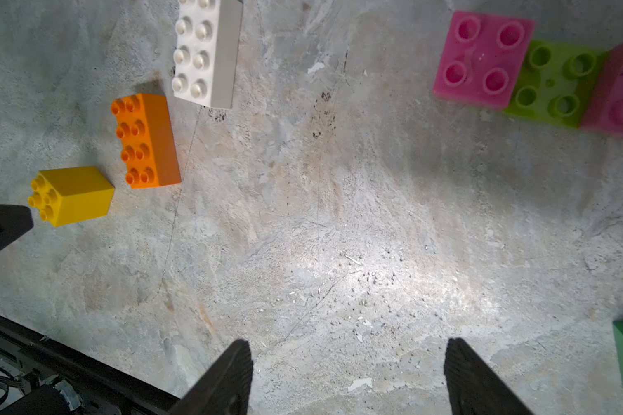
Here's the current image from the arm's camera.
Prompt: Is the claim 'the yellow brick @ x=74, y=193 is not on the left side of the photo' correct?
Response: no

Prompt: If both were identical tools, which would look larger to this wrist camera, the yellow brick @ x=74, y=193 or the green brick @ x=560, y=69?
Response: the green brick

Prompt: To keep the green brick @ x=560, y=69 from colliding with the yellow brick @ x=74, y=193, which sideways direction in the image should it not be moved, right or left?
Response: left

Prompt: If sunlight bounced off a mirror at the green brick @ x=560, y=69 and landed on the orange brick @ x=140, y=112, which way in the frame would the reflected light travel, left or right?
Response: left

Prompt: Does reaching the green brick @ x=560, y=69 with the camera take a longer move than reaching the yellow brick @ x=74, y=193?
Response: no

